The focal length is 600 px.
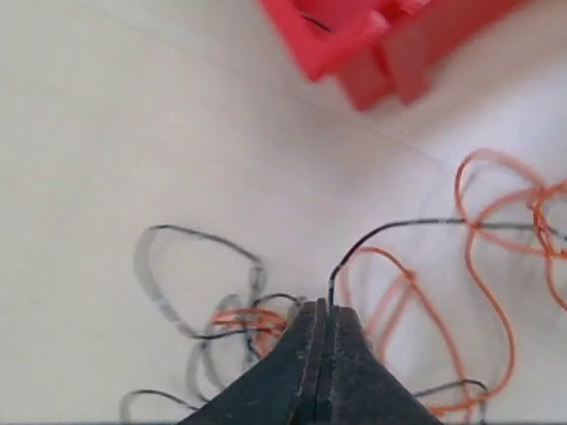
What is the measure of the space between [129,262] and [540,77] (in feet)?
0.684

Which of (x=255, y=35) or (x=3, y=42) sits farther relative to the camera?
(x=3, y=42)

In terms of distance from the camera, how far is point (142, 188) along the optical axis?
0.302m

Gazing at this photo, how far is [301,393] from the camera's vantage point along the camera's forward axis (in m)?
0.087

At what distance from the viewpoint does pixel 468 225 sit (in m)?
0.253

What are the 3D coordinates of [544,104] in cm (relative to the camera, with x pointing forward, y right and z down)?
(25.0, 11.3, -4.7)

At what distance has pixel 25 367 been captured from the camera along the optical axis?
307 mm

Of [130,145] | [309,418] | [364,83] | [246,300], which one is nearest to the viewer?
[309,418]

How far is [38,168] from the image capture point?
32.2cm

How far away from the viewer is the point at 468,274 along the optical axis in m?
0.249

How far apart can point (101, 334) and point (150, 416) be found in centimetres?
4.7

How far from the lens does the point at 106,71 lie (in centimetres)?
31.8

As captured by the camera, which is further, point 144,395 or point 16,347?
point 16,347

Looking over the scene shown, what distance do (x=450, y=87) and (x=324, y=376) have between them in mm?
200

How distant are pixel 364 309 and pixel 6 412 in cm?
18.7

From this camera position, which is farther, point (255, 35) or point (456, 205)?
point (255, 35)

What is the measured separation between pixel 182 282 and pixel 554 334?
0.169 metres

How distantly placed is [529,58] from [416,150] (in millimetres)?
63

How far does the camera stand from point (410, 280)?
0.257 meters

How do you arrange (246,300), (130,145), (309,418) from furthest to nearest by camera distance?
(130,145) > (246,300) > (309,418)

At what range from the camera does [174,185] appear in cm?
29.7

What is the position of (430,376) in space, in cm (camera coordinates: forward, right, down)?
(24.8, 6.3, 7.0)

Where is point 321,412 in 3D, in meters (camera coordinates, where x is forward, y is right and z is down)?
(0.080, 0.005, 0.027)
